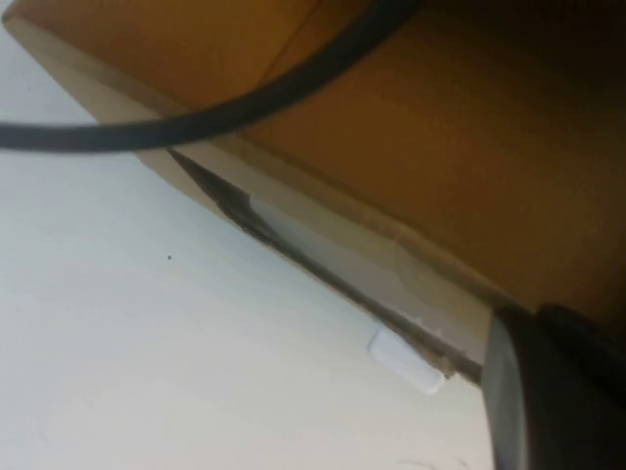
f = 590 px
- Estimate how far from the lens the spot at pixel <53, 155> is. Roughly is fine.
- around 0.49 metres
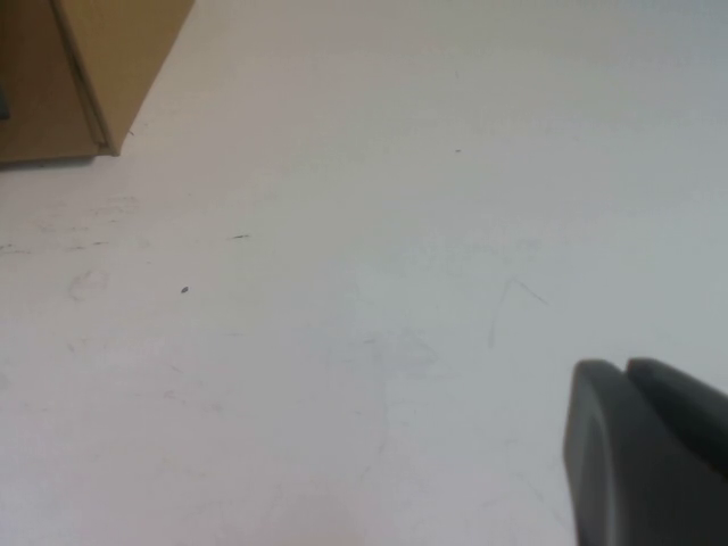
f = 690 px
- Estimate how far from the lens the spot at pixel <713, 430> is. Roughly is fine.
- around 0.09 metres
